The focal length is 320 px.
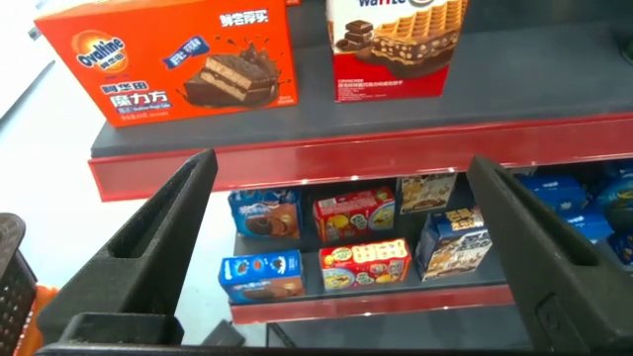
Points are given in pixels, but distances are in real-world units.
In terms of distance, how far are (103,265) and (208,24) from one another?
0.197 meters

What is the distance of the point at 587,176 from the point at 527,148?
1.358 feet

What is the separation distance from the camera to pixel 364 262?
50.4 cm

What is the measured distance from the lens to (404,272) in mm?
532

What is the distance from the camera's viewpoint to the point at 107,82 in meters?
0.247

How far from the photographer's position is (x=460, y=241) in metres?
0.479

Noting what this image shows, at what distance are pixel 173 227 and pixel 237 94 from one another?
198 millimetres

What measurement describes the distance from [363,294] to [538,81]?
1.275 feet

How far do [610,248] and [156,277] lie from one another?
2.597ft

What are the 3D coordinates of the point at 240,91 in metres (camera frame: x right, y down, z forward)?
(-0.062, -0.075, 0.266)

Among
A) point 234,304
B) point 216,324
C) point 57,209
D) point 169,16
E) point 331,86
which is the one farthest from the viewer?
point 57,209

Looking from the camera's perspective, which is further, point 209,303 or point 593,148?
point 209,303

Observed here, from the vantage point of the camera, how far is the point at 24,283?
11.90 inches

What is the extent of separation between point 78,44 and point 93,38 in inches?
0.50

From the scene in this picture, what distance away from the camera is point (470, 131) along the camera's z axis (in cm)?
26.4

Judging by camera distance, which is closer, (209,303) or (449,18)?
(449,18)

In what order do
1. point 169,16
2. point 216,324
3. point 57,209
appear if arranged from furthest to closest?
point 57,209
point 216,324
point 169,16

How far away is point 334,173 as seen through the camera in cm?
27.8

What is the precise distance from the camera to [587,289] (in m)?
0.073

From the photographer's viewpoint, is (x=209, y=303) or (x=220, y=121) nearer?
(x=220, y=121)

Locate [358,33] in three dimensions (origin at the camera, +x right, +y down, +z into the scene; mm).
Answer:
(31, -109, 236)

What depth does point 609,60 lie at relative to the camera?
0.309 m

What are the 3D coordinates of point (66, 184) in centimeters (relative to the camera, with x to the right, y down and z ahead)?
(-114.9, 1.0, 148.1)
